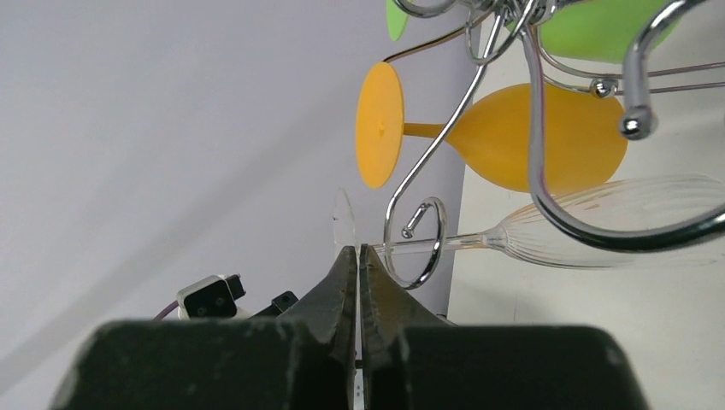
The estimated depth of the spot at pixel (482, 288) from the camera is 68 cm.
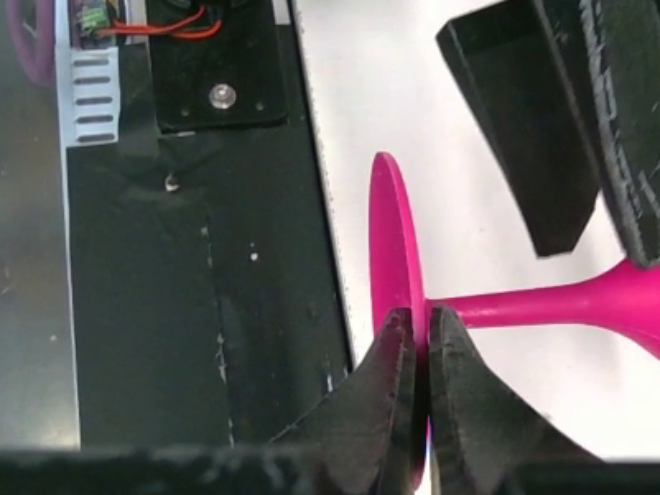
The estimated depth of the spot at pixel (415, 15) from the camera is 44 cm.
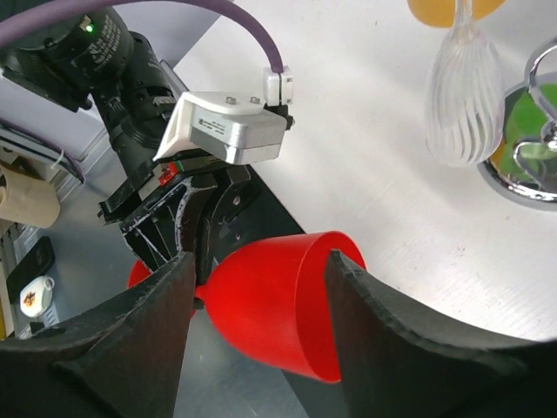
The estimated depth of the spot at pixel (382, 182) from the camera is 47 cm.
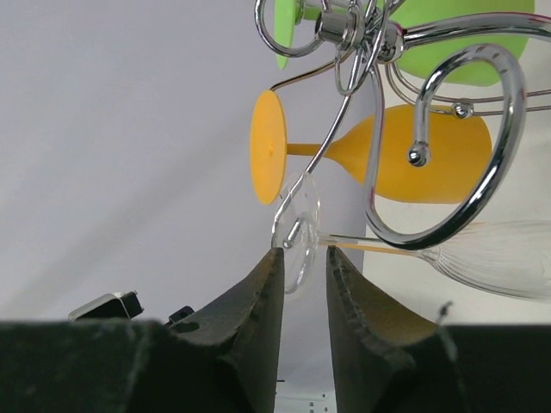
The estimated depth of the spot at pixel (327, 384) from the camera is 82 cm.
